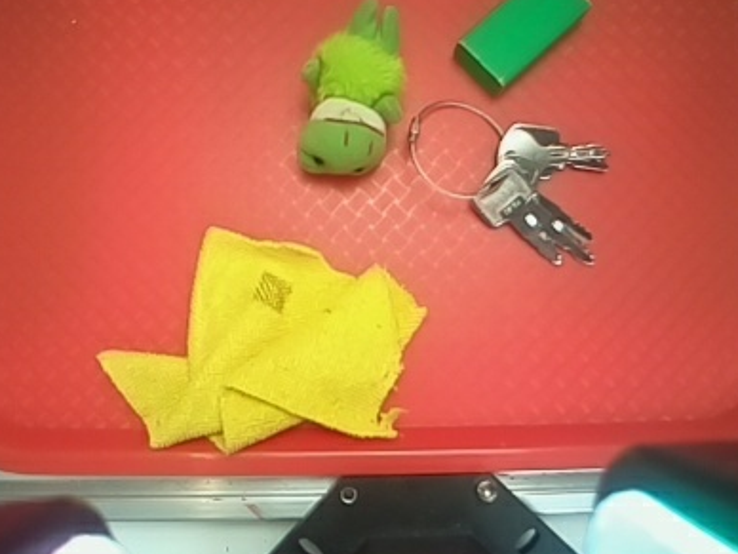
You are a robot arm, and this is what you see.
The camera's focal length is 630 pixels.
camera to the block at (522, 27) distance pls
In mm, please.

approximately 295 mm

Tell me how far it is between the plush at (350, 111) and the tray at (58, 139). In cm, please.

approximately 14.2 cm

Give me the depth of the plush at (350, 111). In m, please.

approximately 0.268 m

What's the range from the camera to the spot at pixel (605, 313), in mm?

approximately 291 mm

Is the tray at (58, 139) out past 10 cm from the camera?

yes

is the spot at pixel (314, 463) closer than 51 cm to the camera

yes

